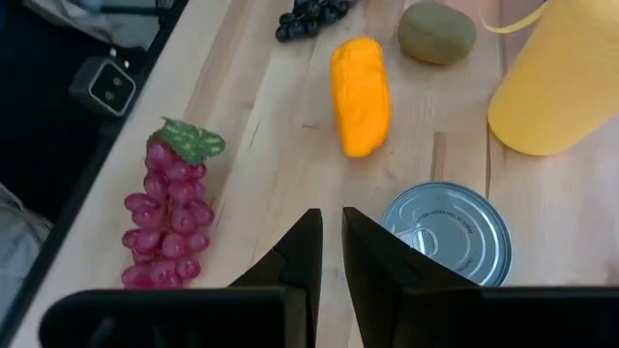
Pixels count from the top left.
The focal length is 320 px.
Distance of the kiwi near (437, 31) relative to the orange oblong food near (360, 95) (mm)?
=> 98 mm
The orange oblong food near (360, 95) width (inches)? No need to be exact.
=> 2 in
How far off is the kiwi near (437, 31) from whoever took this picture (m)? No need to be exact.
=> 0.28 m
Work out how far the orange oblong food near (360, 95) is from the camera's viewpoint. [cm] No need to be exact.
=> 25 cm
